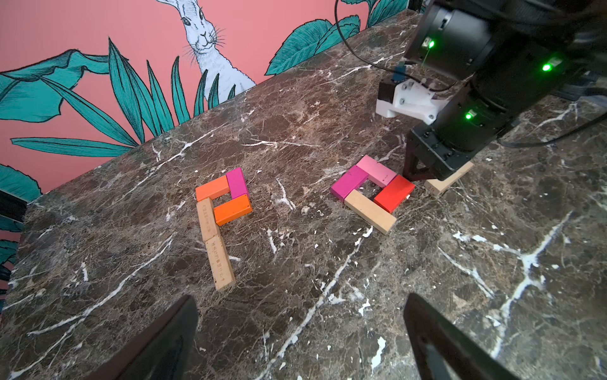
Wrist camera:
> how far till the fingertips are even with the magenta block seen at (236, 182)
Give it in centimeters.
For the fingertips to be even with the magenta block seen at (236, 182), the arm must advance 28.2 cm.
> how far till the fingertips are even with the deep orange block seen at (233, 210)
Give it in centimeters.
For the fingertips to be even with the deep orange block seen at (233, 210), the arm must advance 23.6 cm.
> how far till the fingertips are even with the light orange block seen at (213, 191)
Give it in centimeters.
For the fingertips to be even with the light orange block seen at (213, 191), the arm must advance 27.4 cm.
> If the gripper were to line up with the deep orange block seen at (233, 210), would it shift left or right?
Compared with the jaws, the deep orange block seen at (233, 210) is off to the left.
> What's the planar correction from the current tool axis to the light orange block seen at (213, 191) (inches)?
Aligning the claw with the light orange block seen at (213, 191) in the end effector's frame takes 6.0 in left and 3.8 in down.
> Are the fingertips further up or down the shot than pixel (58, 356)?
The fingertips are further up in the shot.
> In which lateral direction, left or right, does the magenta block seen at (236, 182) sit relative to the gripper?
With the gripper as reference, the magenta block seen at (236, 182) sits to the left.
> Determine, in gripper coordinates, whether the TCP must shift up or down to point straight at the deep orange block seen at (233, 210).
In the tool frame, pointing straight at the deep orange block seen at (233, 210) requires the gripper to move down.
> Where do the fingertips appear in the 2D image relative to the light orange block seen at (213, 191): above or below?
In the 2D image, the fingertips are below the light orange block seen at (213, 191).
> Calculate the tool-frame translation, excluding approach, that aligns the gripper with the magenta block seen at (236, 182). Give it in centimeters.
To line the gripper up with the magenta block seen at (236, 182) in its own frame, it should move 11.0 cm left and 8.3 cm down.
